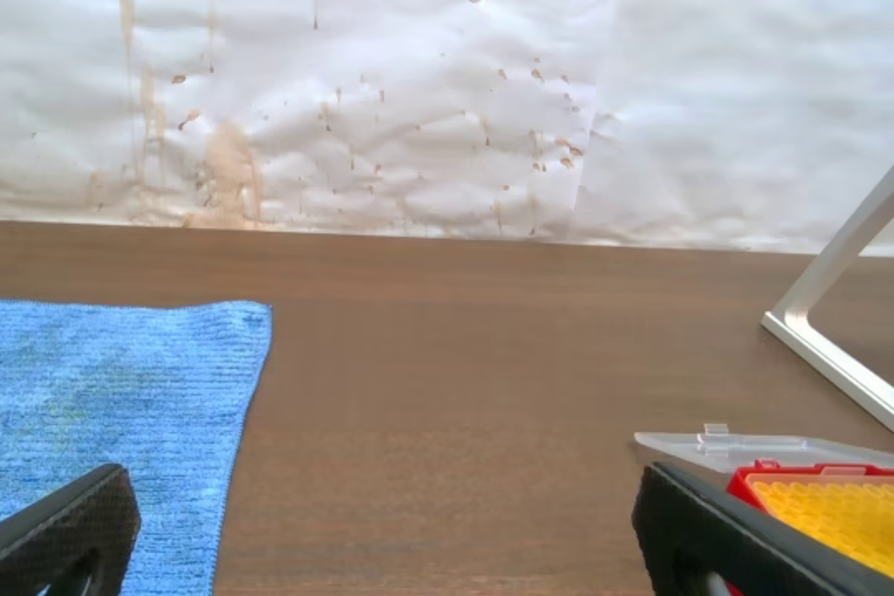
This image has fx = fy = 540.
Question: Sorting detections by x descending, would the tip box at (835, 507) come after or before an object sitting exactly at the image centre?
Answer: Before.

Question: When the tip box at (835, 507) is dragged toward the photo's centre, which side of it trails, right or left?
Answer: Right.

